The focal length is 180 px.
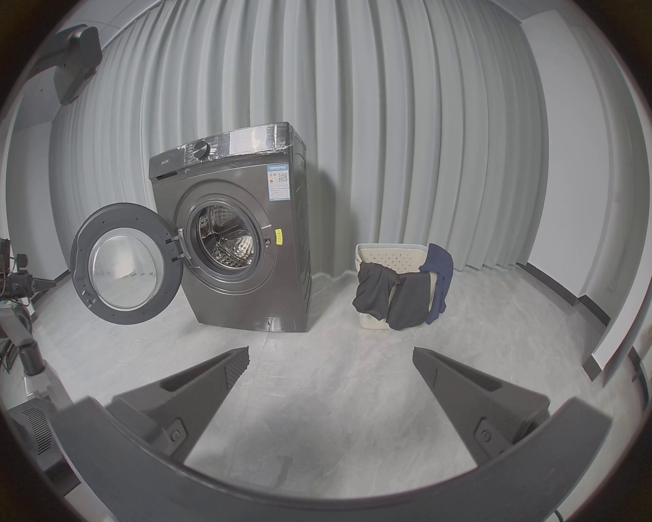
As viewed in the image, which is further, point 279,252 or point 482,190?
point 482,190

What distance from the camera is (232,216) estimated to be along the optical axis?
843 millimetres

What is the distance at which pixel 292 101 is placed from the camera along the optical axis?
780 mm

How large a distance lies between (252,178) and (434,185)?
109.4 centimetres

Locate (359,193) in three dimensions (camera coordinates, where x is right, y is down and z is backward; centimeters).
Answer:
(20.9, -42.6, -106.8)

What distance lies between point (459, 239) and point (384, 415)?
1.318 meters

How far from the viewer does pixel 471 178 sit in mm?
983

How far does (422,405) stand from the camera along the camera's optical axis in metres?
0.463

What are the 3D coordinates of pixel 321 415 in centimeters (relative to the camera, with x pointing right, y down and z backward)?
(-1.7, 50.9, -46.9)

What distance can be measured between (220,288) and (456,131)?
5.336 feet

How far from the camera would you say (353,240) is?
1.219 metres

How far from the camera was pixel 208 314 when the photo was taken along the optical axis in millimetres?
762

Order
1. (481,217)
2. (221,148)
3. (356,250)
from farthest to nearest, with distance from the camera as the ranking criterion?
(481,217) → (356,250) → (221,148)

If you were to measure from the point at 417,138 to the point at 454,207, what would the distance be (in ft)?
1.741

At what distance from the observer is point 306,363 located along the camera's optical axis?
0.661 metres

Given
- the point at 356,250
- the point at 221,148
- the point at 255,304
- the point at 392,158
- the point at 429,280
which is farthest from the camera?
the point at 392,158

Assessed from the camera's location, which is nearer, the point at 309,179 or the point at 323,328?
the point at 323,328

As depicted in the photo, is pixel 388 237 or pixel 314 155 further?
pixel 388 237

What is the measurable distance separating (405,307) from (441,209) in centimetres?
84.8

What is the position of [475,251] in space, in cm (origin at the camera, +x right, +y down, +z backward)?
(127.7, -8.3, -123.5)

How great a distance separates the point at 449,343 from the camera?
0.689 metres

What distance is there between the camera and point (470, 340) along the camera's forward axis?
0.681 m

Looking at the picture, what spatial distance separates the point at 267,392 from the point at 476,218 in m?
1.647
